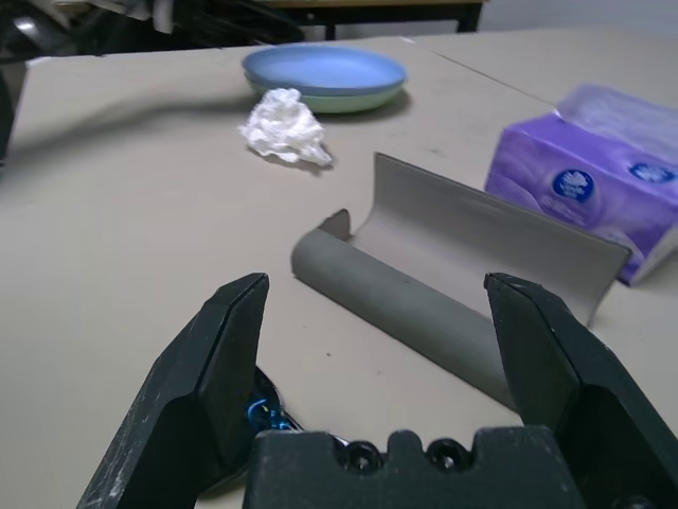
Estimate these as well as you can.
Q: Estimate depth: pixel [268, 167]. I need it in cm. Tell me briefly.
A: The depth of pixel [268, 167] is 35.3 cm.
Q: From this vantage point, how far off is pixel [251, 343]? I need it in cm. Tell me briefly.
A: Pixel [251, 343] lies at roughly 11.2 cm from the camera.
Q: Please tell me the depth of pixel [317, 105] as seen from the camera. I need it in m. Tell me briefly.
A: In this image, the depth of pixel [317, 105] is roughly 0.420 m.
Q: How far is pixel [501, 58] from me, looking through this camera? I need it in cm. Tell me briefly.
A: In camera coordinates, pixel [501, 58] has a depth of 71.2 cm.
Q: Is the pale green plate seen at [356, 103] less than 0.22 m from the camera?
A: No
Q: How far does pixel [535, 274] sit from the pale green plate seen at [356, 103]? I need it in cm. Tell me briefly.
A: Between the pale green plate seen at [356, 103] and pixel [535, 274], the distance is 26.3 cm.
